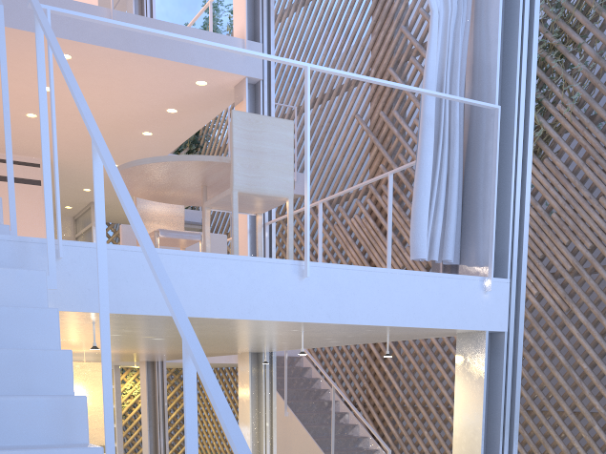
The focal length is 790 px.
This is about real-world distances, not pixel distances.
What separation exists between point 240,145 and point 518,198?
909mm

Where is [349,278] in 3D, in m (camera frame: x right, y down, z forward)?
(0.13, 0.14, 2.35)

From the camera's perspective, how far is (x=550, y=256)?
4643mm

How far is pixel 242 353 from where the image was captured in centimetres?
425

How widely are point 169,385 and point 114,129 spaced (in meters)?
3.41

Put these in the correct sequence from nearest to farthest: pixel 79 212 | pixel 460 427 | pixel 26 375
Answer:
pixel 26 375 → pixel 460 427 → pixel 79 212

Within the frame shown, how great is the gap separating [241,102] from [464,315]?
2.25 meters

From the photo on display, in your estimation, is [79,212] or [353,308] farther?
[79,212]

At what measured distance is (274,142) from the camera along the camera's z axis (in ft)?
8.13

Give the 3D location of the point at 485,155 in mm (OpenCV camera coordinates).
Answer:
(569, -202, 2701)

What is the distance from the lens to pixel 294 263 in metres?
2.28

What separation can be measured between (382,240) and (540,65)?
4.91 ft

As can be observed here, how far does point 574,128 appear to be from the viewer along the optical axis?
4682 mm

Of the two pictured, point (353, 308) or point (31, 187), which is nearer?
point (353, 308)

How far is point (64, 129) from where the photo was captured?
207 inches

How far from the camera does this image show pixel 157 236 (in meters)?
3.02

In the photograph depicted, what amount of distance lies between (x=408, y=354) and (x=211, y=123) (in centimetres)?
368

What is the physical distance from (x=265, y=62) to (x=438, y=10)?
180 cm

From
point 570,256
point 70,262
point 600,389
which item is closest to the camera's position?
point 70,262

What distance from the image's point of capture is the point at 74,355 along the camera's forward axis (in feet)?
15.4

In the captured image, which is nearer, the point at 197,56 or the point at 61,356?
the point at 61,356

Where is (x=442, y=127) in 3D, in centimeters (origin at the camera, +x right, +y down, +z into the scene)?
(43, -28, 272)

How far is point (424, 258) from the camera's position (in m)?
2.62
